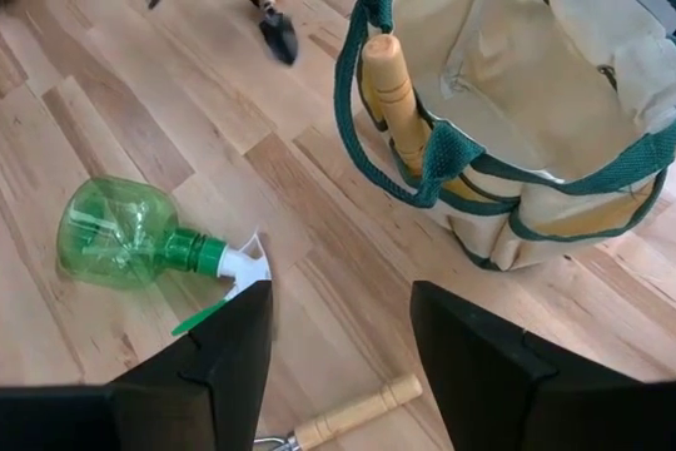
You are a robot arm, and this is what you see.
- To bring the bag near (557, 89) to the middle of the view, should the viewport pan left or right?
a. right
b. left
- a
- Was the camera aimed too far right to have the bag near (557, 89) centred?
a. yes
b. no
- b
